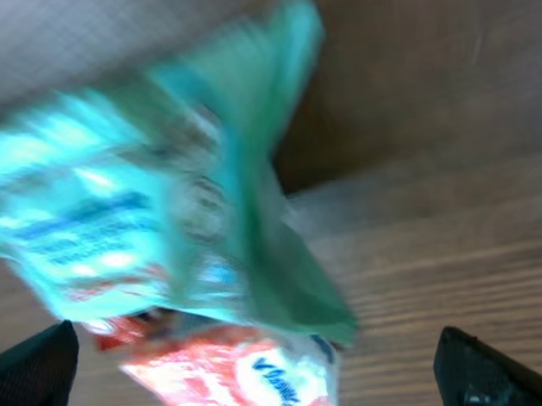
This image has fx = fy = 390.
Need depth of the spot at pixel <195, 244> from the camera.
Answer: 98 mm
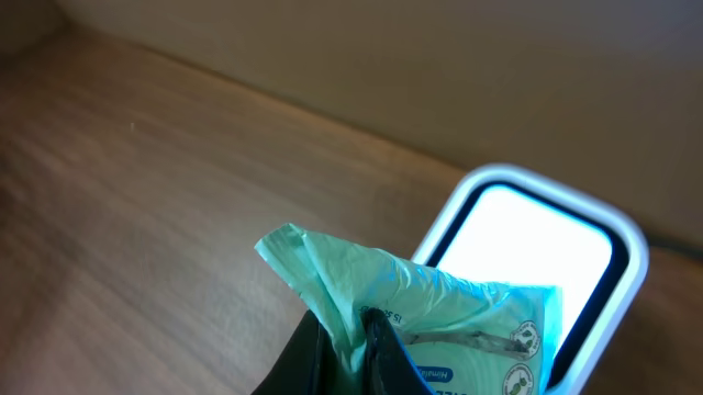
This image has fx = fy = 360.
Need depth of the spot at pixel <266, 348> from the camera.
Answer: 244 mm
